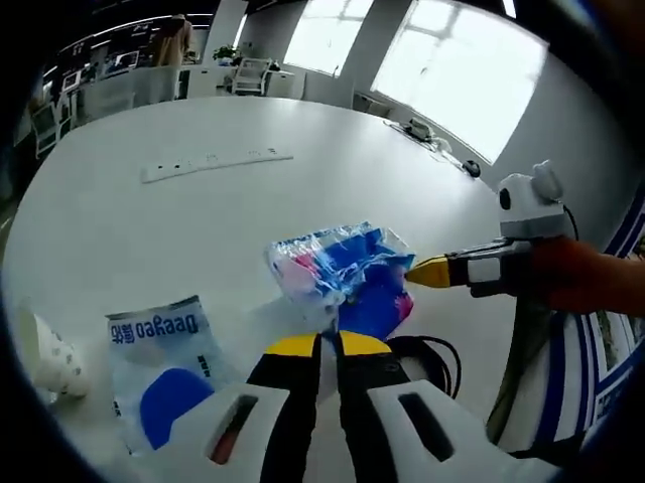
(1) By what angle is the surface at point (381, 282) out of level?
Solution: about 21 deg
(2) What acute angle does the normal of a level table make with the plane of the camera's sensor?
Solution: about 44 deg
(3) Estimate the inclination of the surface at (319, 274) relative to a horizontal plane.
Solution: about 15 deg
